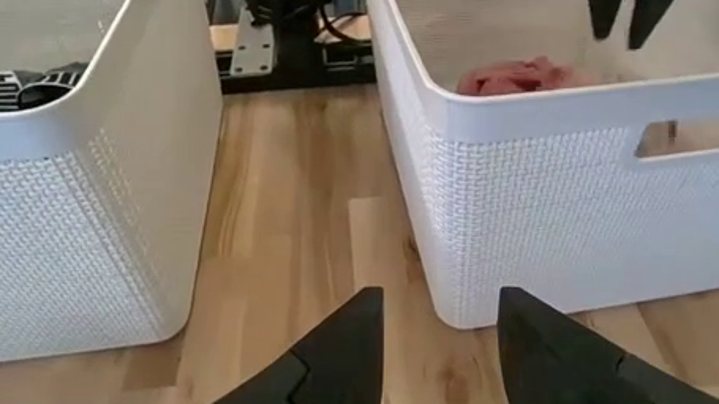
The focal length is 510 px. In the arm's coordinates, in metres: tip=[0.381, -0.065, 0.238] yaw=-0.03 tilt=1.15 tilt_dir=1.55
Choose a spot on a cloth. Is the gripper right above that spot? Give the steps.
Cloth: pixel (508, 78)
Spot straight below the gripper: below the picture
Offset right in the picture ~ 0.078 m
Offset up in the picture ~ 0.339 m
Picture right, in the arm's axes = (cos(yaw), sin(yaw)) = (cos(-0.03), sin(-0.03)) = (1.000, -0.030)
Picture up, in the arm's axes = (-sin(yaw), cos(yaw)) = (0.030, 1.000)
Move = offset right * picture right + offset up * picture up = 0.078 * (1.000, -0.030) + 0.339 * (0.030, 1.000) = (0.088, 0.337) m
Goal = tip + move = (0.381, -0.065) + (0.088, 0.337) = (0.469, 0.272) m
Distance to move = sqrt(0.088**2 + 0.337**2) = 0.348 m
Lined up (within 0.02 m)? 0.348 >= 0.02, so no
